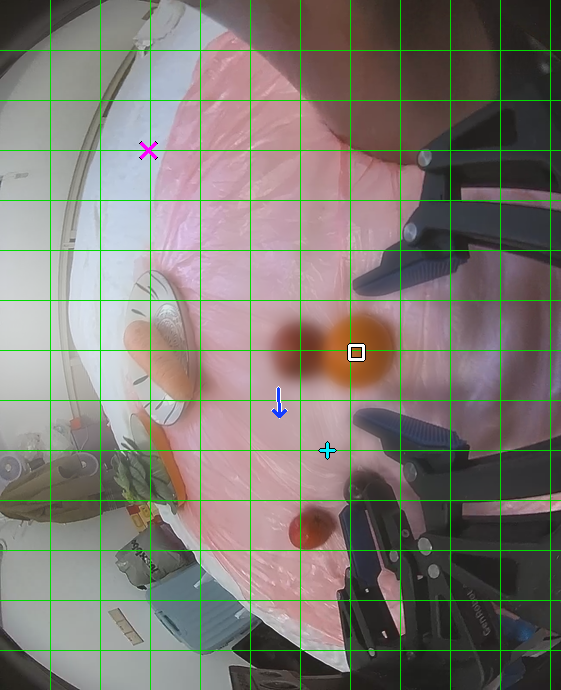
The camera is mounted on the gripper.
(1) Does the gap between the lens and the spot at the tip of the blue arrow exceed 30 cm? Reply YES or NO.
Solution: NO
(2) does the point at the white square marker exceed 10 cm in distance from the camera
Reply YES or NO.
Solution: YES
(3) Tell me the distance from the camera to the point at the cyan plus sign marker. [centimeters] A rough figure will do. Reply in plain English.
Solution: The point at the cyan plus sign marker appears at a camera distance of 16 cm.
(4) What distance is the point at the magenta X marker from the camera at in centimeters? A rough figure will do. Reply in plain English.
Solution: In this image, the depth of the point at the magenta X marker is roughly 28 cm.
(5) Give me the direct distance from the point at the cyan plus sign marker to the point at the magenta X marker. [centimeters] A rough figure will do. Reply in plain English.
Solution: Taking depth into account, the point at the cyan plus sign marker and the point at the magenta X marker are 46 cm apart.
